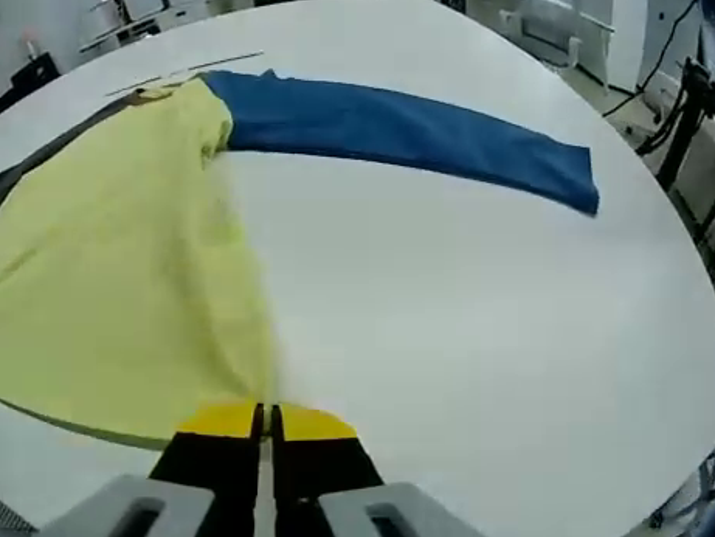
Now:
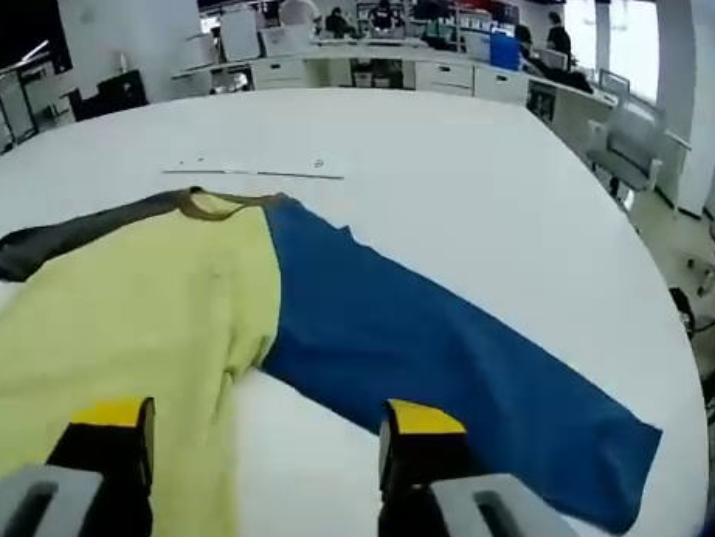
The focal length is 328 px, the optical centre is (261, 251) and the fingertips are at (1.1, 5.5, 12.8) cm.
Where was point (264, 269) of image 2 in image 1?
[212, 102]
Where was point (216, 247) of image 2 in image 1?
[168, 108]
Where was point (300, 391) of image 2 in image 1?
[264, 151]
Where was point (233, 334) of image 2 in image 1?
[200, 132]
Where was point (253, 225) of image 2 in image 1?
[194, 88]
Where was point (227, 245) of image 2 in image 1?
[178, 103]
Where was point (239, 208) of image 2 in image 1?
[180, 86]
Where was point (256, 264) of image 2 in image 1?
[205, 102]
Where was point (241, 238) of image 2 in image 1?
[187, 96]
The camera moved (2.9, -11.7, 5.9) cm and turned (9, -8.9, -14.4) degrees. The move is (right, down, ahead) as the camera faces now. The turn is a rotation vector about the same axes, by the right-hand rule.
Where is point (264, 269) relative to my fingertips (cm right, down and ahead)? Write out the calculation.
In image 1: (212, 102)
Lens distortion: too large to triangulate
Depth ≈ 26.6 cm
Right of the camera = (x − centre x) × depth ÷ focal length = (264 − 261) × 26.6 ÷ 328 = 0.2 cm
Down from the camera = (y − centre y) × depth ÷ focal length = (269 − 251) × 26.6 ÷ 328 = 1.5 cm
From the fingertips = (right, down, depth) − fingertips = (0.2, 1.5, 26.6) − (1.1, 5.5, 12.8) = (-0.9, -4.0, 13.8) cm
Between the fingers? no
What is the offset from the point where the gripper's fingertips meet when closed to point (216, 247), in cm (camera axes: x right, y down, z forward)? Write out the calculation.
In image 1: (168, 108)
Lens distortion: too large to triangulate
Depth ≈ 30.5 cm
Right of the camera = (x − centre x) × depth ÷ focal length = (216 − 261) × 30.5 ÷ 328 = -4.2 cm
Down from the camera = (y − centre y) × depth ÷ focal length = (247 − 251) × 30.5 ÷ 328 = -0.4 cm
From the fingertips = (right, down, depth) − fingertips = (-4.2, -0.4, 30.5) − (1.1, 5.5, 12.8) = (-5.3, -5.9, 17.7) cm
Between the fingers? no
